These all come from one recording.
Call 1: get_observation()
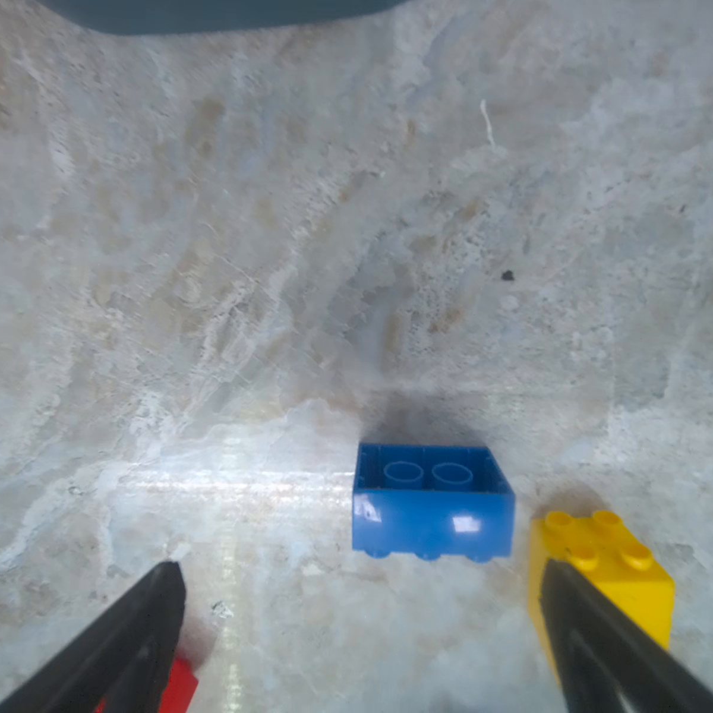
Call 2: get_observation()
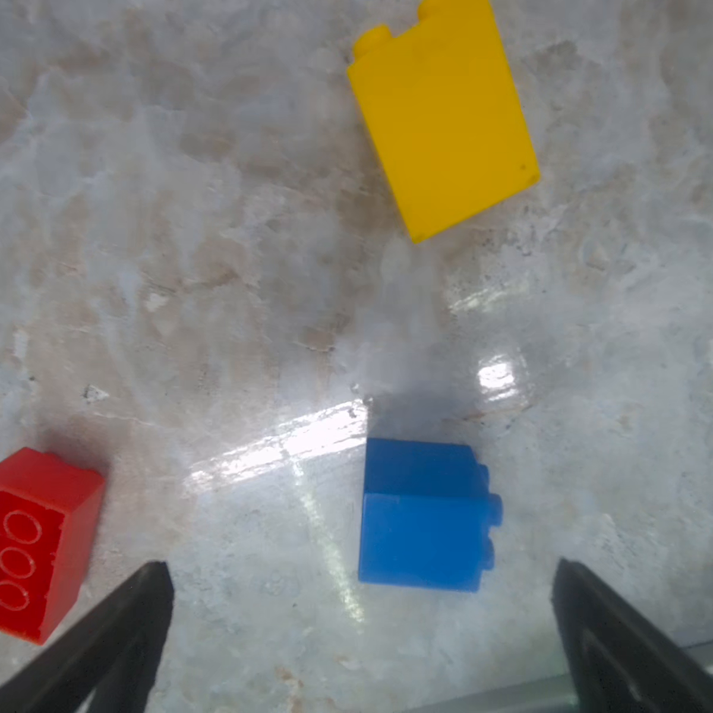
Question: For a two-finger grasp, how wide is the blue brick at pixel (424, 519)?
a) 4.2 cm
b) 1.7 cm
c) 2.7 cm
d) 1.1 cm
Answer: a

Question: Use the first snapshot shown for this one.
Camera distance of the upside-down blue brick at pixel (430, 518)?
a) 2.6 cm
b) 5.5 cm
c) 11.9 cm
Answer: c

